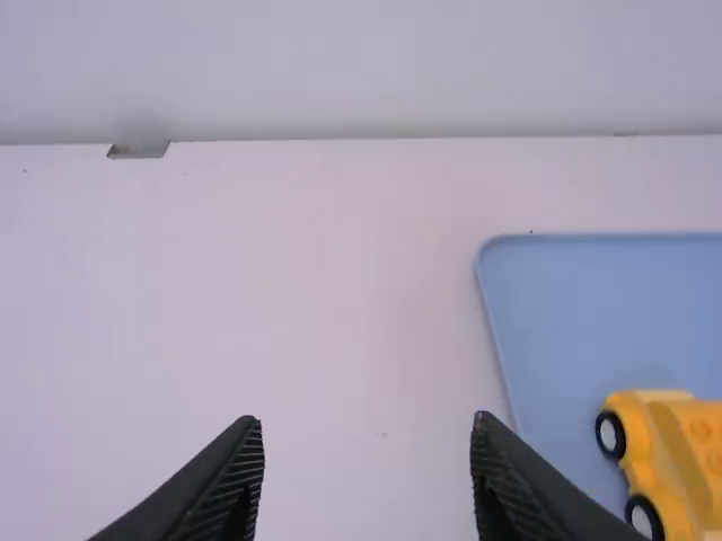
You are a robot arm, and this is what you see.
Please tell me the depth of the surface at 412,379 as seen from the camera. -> 309 mm.
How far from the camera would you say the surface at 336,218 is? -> 423 mm.
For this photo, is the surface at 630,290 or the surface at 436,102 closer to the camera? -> The surface at 630,290.
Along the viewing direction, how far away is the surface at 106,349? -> 325 mm.
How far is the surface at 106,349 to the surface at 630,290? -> 412 mm.
